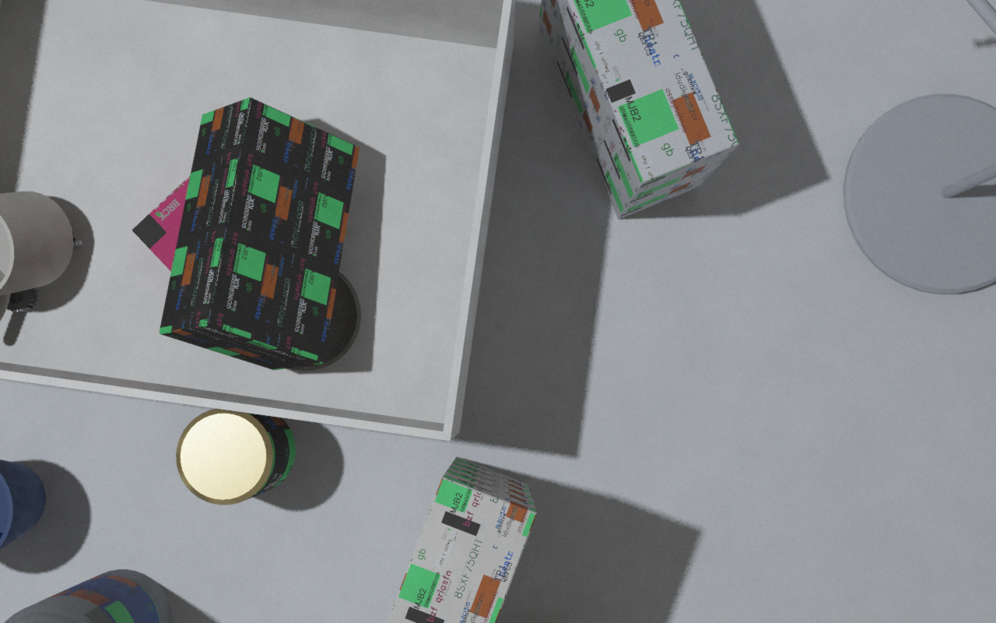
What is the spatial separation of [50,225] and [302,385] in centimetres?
21.8

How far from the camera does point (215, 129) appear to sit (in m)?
1.049

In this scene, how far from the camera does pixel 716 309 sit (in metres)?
1.136

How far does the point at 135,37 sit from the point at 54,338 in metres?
0.238

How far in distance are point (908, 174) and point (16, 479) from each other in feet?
2.270

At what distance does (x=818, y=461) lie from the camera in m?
1.130

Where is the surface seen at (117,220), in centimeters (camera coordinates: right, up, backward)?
(-29.0, 6.9, -113.7)

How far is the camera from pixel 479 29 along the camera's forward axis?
3.580ft

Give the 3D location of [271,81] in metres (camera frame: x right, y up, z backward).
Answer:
(-0.174, 0.176, -1.143)

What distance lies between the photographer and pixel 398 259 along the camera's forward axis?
1.136 meters

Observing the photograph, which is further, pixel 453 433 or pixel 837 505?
pixel 837 505

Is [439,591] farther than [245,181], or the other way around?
[245,181]

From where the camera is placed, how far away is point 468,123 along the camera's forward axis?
3.745ft

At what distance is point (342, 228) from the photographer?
107.2cm

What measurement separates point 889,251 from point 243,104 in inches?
19.30

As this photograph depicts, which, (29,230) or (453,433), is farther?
(29,230)

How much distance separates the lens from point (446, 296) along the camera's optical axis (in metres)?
1.134

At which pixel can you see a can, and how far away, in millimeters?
(234, 455), 1009 millimeters
